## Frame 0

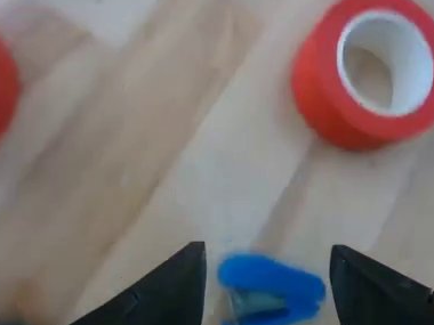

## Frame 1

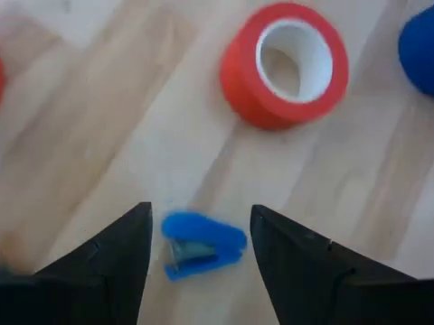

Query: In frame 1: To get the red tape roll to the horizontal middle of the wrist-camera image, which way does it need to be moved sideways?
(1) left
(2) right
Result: (1) left
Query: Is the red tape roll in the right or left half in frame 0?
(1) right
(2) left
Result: (1) right
